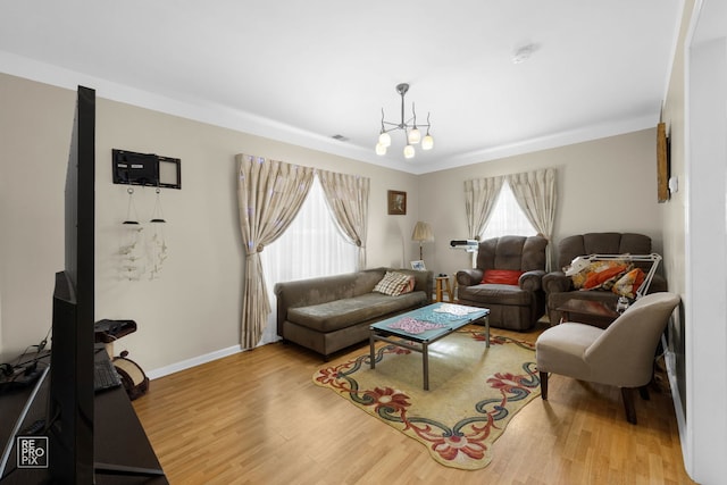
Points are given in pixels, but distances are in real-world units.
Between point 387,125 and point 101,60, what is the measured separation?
2745 mm

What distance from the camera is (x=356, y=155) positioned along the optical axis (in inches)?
186

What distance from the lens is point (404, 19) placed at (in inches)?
77.0

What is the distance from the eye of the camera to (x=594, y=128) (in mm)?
4004

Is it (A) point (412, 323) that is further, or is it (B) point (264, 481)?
(A) point (412, 323)

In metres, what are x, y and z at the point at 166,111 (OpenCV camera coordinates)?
(-1.86, -1.23, 2.89)

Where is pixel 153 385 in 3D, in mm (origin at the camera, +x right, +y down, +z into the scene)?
(-1803, 1232, 2635)

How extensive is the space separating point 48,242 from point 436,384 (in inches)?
126

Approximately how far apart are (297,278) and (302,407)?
1917mm

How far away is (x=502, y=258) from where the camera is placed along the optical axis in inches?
180

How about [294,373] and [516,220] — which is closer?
[294,373]

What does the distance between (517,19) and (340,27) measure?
115cm

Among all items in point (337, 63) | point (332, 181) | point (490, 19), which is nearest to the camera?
point (490, 19)

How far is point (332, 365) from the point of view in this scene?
2.97 metres

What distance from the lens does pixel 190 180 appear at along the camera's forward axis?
303 cm

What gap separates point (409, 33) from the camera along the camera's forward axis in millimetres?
2084

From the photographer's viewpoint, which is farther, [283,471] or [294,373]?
[294,373]

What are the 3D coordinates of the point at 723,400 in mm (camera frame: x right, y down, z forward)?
(1671, 734, 1423)

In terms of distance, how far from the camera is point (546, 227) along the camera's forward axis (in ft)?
14.3

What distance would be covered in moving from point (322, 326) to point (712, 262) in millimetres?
2714

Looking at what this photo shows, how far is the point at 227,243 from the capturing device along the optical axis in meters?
3.30

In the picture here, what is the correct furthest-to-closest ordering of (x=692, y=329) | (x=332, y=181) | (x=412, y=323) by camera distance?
(x=332, y=181), (x=412, y=323), (x=692, y=329)

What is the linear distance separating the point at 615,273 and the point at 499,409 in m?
2.27
